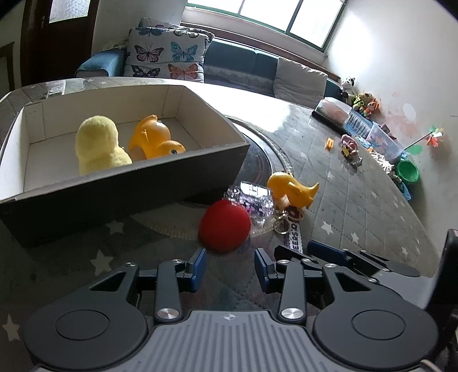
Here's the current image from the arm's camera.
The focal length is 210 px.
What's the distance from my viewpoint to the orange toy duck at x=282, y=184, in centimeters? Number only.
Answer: 28.9
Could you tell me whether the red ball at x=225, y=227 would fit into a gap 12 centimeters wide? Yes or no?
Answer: Yes.
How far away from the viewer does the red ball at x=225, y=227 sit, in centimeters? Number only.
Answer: 21.1
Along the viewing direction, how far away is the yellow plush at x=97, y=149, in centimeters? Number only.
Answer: 16.6
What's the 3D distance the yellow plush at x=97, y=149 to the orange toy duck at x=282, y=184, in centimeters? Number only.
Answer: 23.2
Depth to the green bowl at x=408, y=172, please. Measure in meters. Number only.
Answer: 1.454
